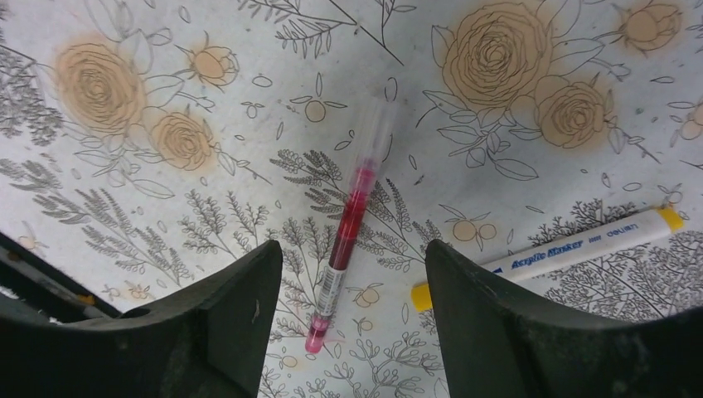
Query: Compared with the jaws, is the marker at (x=379, y=112) on the left or the right?
Result: right
Query: How far forward until the jaws are level with the marker at (x=379, y=112)? (Unit: centimeters)
Result: 5
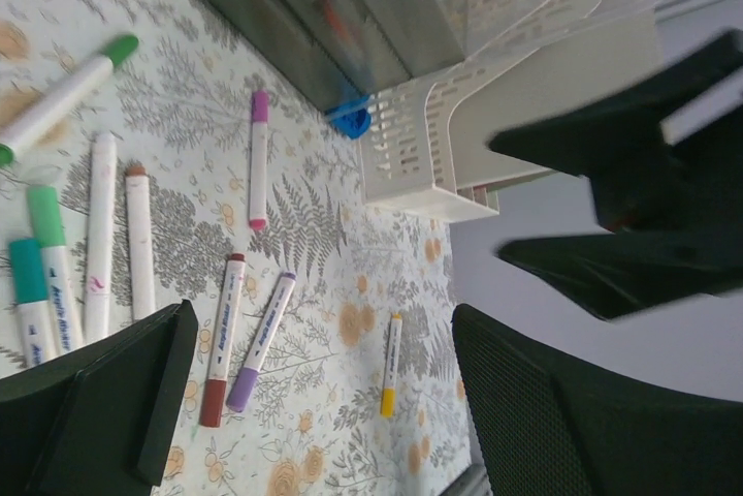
Query: Compared with the jaws, is the yellow marker on the left or the right?
Result: right
Query: How far forward until the jaws are level with the yellow marker? (Unit: centimeters)
Result: 14
